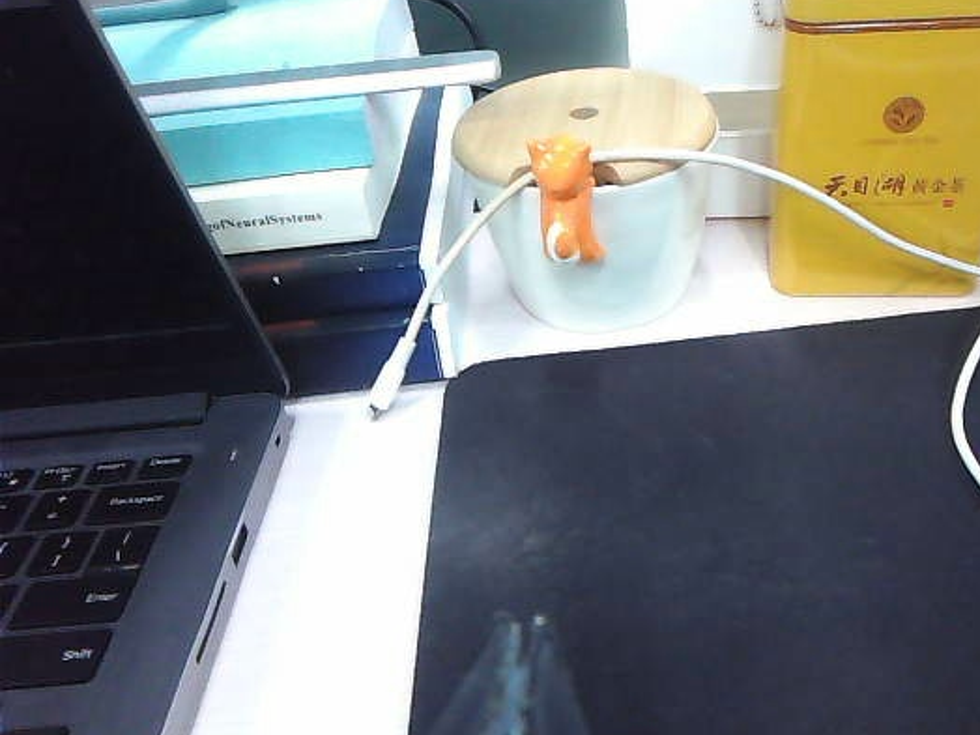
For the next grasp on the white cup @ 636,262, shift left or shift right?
right

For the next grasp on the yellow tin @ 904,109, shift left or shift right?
right

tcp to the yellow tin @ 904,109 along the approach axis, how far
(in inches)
9.7 in

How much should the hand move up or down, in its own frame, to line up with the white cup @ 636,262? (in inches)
3.2 in down

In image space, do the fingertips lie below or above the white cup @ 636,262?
below

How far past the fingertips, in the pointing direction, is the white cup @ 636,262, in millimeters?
231 mm

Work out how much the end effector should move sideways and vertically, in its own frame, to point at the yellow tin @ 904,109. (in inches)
4.5 in right; 0.9 in down

